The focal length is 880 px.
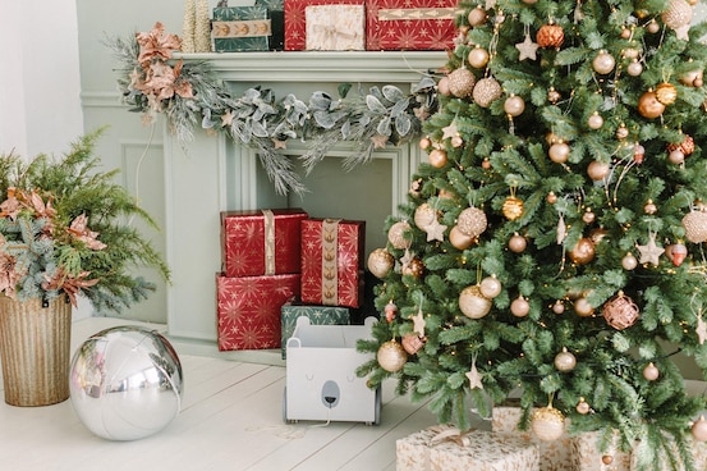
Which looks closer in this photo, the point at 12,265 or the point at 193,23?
the point at 12,265

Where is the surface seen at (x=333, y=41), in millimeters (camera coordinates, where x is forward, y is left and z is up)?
(3105, 72, 681)

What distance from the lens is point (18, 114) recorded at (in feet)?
12.4

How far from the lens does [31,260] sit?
2.76 meters

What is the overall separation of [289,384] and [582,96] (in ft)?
4.04

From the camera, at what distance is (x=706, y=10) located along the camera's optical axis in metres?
2.95

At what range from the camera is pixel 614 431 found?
223 centimetres

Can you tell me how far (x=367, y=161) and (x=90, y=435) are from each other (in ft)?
4.84

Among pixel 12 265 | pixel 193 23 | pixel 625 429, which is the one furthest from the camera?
pixel 193 23

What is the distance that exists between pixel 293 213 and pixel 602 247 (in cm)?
146

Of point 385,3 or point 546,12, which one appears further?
point 385,3

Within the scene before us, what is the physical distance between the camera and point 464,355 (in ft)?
7.87

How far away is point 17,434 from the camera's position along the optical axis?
2.70m

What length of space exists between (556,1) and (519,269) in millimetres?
701

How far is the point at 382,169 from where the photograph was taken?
3483 mm

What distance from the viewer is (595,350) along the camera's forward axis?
89.6 inches

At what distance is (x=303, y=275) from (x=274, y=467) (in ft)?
3.28

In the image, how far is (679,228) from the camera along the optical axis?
217 cm

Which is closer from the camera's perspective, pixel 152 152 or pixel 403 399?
pixel 403 399

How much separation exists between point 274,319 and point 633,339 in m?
1.52

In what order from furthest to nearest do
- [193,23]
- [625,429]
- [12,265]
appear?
[193,23] > [12,265] > [625,429]

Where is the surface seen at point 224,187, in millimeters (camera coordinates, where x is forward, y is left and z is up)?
(3402, 499, 185)

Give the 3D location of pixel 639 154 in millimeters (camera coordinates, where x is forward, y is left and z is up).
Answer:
(2222, -716, 203)
